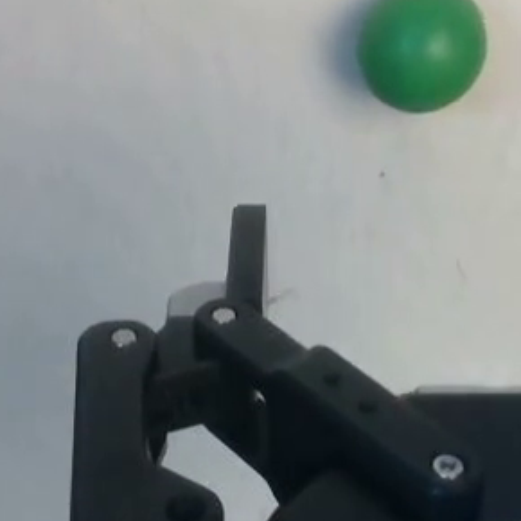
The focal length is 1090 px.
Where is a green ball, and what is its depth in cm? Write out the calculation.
Pixel: (423, 44)
Endpoints: (356, 44), (485, 44)
Span in the image = 485 − 356 = 129 px
Real span ≈ 4.4 cm
Depth = focal length × real span / span in the image = 1090 × 4.4 / 129 = 37.2 cm
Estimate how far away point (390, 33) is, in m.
0.363
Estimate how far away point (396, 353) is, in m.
0.482
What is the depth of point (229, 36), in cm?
39.8
